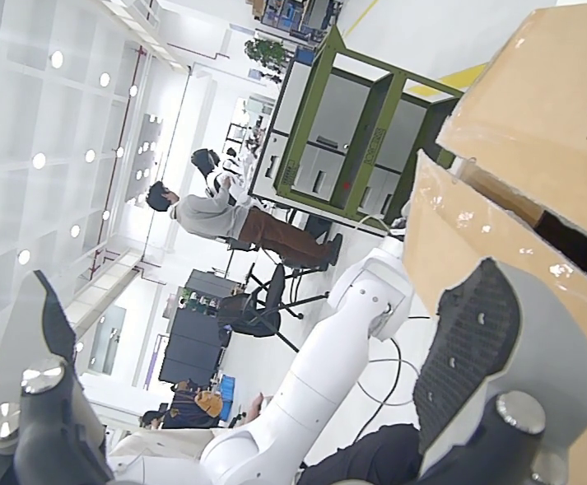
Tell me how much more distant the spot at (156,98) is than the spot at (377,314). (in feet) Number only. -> 16.9
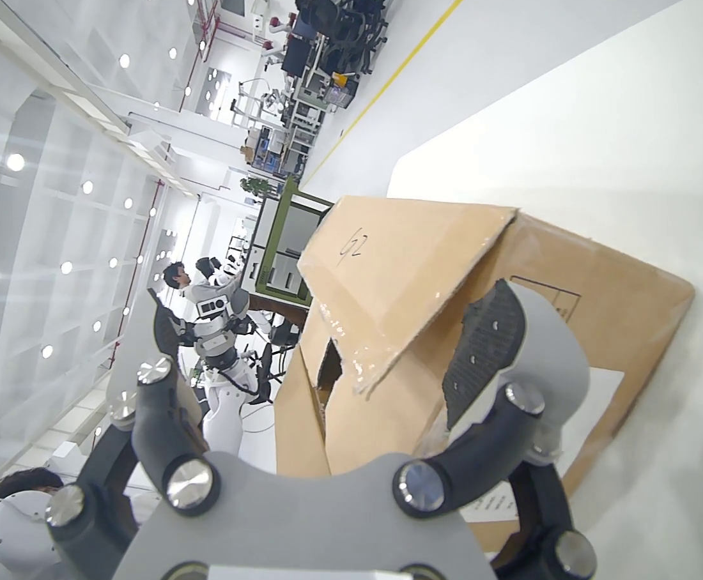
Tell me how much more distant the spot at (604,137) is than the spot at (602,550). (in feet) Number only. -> 0.2
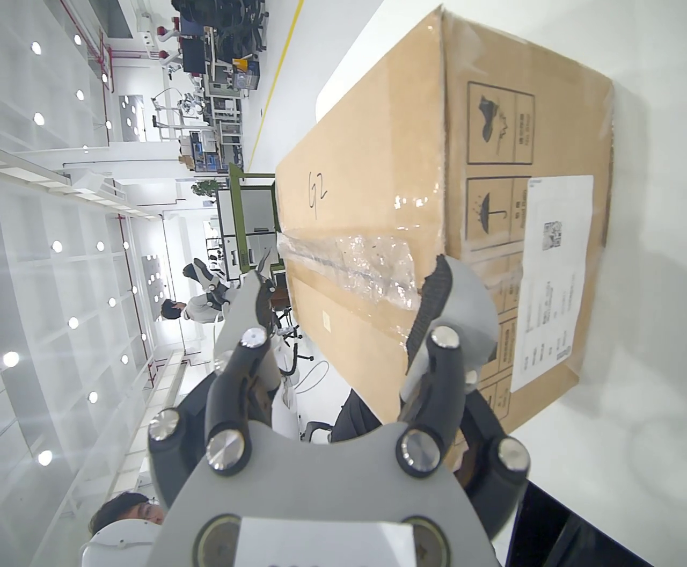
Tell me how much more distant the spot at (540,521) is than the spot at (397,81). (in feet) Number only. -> 1.2
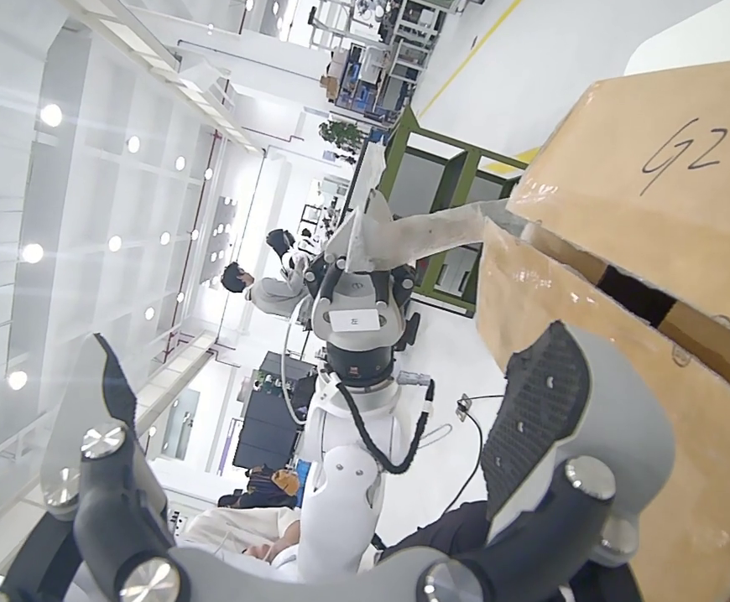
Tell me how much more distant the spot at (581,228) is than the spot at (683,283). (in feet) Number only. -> 0.3
